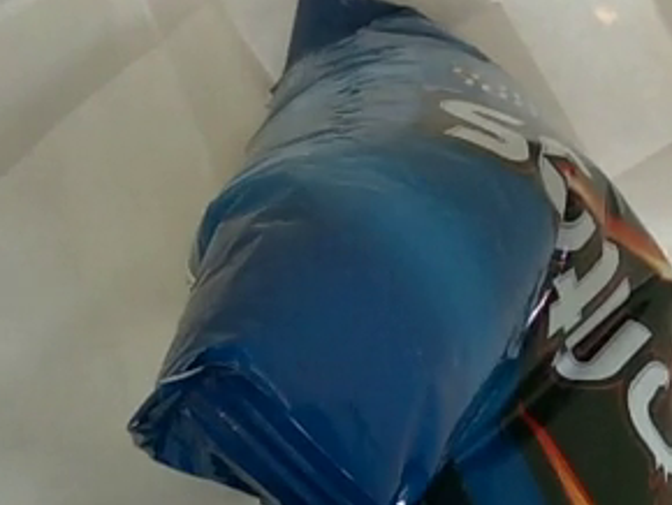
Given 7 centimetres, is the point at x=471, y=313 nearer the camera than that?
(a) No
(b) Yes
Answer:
(a)
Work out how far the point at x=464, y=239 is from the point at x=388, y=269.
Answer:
1.9 centimetres
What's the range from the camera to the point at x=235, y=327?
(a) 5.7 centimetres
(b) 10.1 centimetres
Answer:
(b)
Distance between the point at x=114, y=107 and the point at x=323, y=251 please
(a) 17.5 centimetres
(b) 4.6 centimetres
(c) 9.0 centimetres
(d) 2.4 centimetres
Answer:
(a)
